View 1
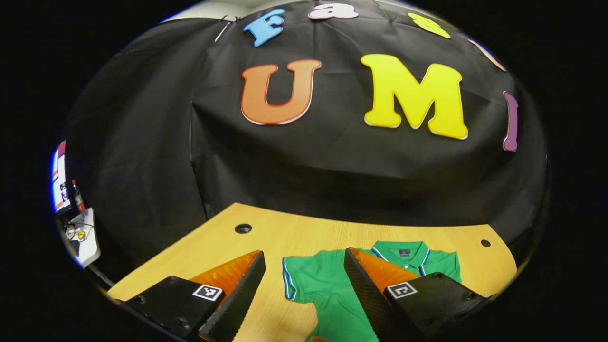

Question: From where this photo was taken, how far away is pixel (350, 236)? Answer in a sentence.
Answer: Measured from the camera, pixel (350, 236) is 15.7 inches away.

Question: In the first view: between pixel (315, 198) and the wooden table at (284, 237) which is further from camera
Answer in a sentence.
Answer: Of pixel (315, 198) and the wooden table at (284, 237), the camera is farther from pixel (315, 198).

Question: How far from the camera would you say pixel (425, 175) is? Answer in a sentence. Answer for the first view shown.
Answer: The camera's distance to pixel (425, 175) comes out to 14.8 inches.

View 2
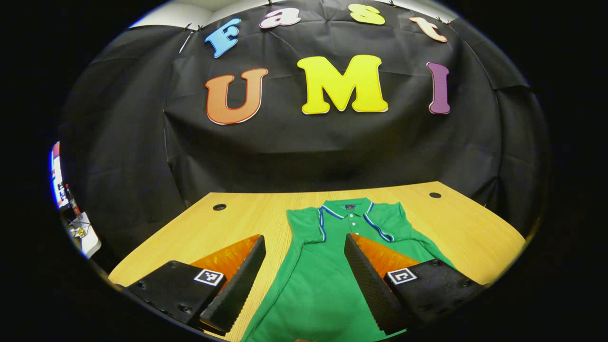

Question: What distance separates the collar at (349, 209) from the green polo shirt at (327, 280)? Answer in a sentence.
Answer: The direct distance between the collar at (349, 209) and the green polo shirt at (327, 280) works out to 10.3 inches.

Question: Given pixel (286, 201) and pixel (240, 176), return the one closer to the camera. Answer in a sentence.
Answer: The nearer to the camera, of pixel (286, 201) and pixel (240, 176), is pixel (286, 201).

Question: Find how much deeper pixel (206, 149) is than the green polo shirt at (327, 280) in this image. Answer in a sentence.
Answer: With the green polo shirt at (327, 280) set to zero depth, pixel (206, 149) sits at 16.1 inches.

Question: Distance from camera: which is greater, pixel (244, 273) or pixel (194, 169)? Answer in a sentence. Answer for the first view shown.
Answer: Of the two, pixel (244, 273) and pixel (194, 169), the farther is pixel (194, 169).

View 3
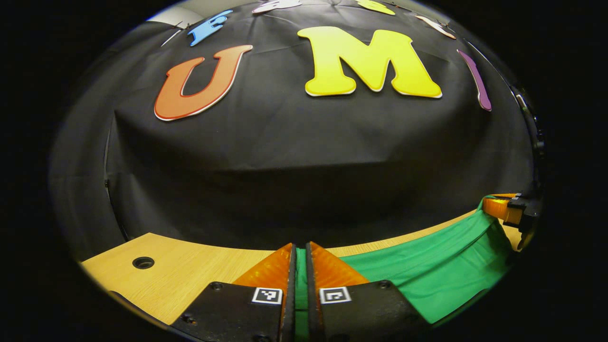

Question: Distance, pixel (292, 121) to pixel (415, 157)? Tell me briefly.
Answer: Straight-line distance, pixel (292, 121) to pixel (415, 157): 10.3 inches.

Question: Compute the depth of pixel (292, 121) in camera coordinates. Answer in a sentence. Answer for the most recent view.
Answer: Pixel (292, 121) lies at roughly 10.2 inches from the camera.

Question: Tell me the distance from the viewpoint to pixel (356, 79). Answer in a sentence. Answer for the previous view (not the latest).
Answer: In camera coordinates, pixel (356, 79) has a depth of 18.0 inches.

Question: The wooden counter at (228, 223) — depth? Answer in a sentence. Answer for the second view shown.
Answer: Looking through the camera, the wooden counter at (228, 223) is about 16.1 inches away.

